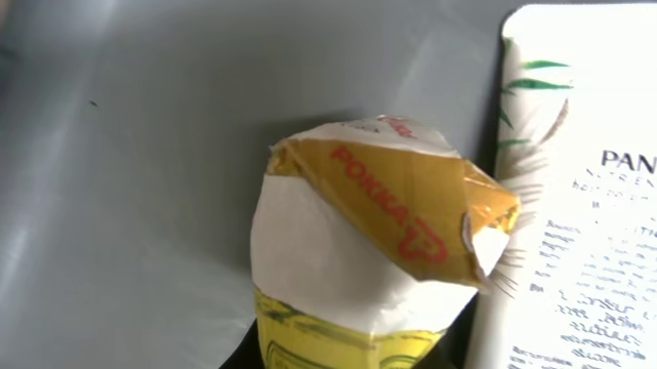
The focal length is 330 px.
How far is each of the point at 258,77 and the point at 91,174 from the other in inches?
2.61

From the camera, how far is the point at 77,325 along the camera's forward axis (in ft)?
0.395

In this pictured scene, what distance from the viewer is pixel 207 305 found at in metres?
0.119

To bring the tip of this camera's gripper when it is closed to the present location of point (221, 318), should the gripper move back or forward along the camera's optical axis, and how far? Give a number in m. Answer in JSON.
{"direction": "forward", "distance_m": 0.024}

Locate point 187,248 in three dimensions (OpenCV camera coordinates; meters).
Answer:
(-0.050, 0.022, 0.117)

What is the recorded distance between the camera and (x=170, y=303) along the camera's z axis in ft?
0.390

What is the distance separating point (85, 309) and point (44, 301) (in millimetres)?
14

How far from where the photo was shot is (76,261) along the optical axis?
117 millimetres

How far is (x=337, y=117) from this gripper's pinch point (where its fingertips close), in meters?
0.059

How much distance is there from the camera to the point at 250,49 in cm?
11.0

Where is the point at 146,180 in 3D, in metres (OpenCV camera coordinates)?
(-0.064, -0.002, 0.115)

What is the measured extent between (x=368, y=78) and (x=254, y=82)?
3.8cm

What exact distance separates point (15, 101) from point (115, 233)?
49mm

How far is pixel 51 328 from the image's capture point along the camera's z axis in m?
0.120

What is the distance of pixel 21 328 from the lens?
119mm

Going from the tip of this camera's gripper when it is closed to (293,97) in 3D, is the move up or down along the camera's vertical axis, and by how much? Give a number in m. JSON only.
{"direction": "up", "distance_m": 0.063}

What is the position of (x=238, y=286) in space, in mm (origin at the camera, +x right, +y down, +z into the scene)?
(-32, 36, 118)

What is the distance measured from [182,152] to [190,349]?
71 mm

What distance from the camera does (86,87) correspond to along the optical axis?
4.26 inches

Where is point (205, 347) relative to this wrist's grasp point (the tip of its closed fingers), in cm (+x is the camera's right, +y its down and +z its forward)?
(-4.4, 2.6, 2.5)

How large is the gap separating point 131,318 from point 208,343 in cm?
2.9

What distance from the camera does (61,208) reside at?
114mm
